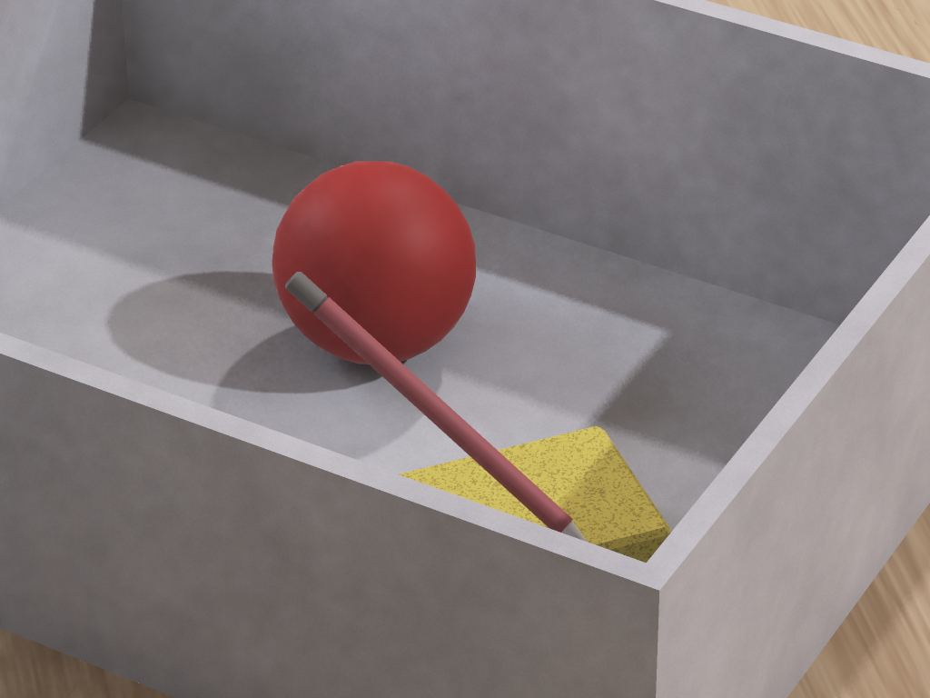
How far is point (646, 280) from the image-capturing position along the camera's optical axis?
1.32 m

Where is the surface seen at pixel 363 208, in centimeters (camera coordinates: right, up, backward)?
(-3.6, 5.0, -123.7)

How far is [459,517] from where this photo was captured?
102.7cm

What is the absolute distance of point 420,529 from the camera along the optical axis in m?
1.04

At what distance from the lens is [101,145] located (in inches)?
55.14

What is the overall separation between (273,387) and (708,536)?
0.945ft

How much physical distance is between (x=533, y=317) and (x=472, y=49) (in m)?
0.10

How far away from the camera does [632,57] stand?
1.28 metres

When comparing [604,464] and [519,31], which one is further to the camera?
[519,31]

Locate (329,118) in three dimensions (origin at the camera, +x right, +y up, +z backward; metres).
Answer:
(-0.054, 0.091, -1.377)

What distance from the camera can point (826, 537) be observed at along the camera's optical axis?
112.5cm

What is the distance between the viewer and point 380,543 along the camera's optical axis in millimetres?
1050

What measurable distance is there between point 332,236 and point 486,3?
125 mm

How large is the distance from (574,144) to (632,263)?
0.170 feet

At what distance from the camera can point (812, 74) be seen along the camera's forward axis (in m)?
1.24

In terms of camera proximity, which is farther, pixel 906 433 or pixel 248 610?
pixel 906 433

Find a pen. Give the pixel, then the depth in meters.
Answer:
(431, 405), 1.144 meters
